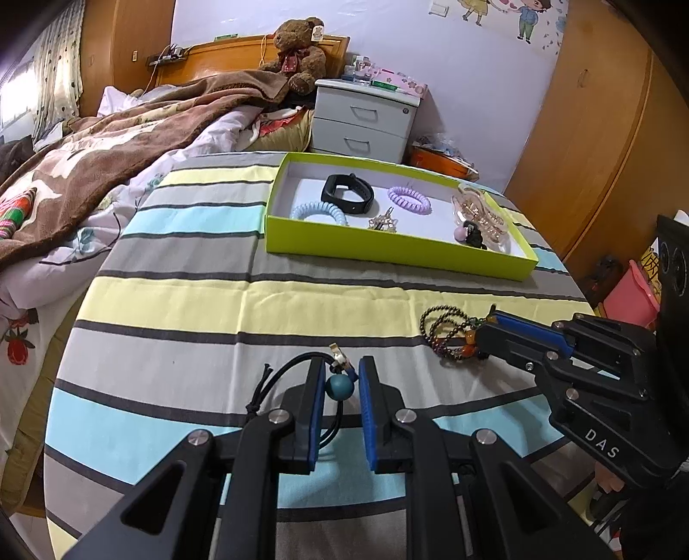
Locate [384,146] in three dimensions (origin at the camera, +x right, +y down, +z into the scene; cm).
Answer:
(17.2, -58.8, 90.9)

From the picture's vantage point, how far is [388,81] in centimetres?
91.2

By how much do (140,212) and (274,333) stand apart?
22.2cm

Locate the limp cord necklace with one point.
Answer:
(301, 370)

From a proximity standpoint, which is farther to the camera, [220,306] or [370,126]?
[370,126]

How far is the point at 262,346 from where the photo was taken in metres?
0.156

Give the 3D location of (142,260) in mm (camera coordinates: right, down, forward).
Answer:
(-171, -31, 180)

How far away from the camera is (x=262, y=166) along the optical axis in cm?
31.3

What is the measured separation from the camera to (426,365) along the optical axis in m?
0.166

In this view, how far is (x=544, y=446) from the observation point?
13.1 cm

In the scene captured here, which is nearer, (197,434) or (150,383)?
(197,434)

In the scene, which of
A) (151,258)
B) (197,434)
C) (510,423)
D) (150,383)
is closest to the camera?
(197,434)

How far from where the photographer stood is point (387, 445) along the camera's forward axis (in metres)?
0.070

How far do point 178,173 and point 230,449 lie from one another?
1.174ft

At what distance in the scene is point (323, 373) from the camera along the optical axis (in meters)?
0.110

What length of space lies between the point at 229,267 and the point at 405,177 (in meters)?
0.243

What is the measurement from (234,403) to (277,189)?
193 mm

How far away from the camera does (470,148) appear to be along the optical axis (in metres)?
1.157
